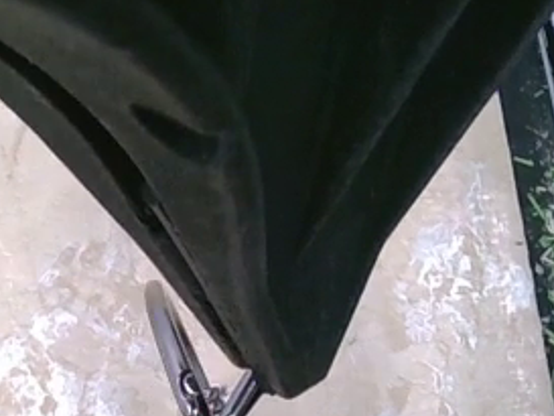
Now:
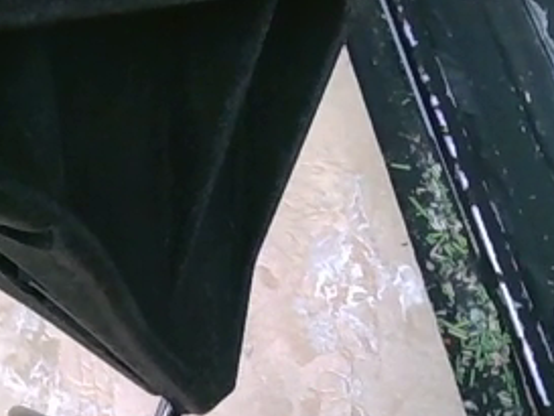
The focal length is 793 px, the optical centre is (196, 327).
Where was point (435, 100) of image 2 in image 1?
out of view
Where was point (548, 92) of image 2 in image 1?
out of view
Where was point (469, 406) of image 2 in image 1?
out of view
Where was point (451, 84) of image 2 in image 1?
out of view
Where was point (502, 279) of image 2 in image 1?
out of view
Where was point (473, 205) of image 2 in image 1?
out of view
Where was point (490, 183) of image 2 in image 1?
out of view
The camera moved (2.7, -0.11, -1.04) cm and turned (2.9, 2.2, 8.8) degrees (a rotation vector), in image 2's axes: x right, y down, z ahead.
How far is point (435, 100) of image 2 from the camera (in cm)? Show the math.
In image 1: out of view, so can't triangulate
Depth ≈ 39.0 cm
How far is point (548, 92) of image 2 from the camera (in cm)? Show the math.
In image 1: out of view, so can't triangulate
Depth ≈ 38.0 cm
